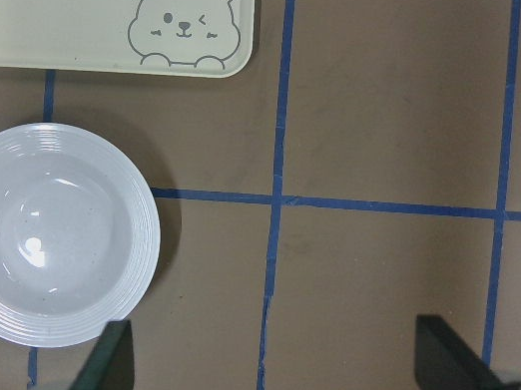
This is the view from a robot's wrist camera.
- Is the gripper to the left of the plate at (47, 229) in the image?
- No.
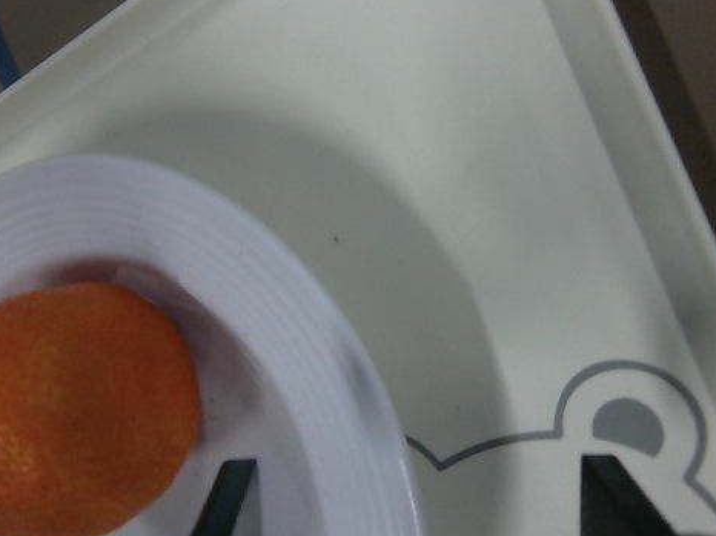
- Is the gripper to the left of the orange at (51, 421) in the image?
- No.
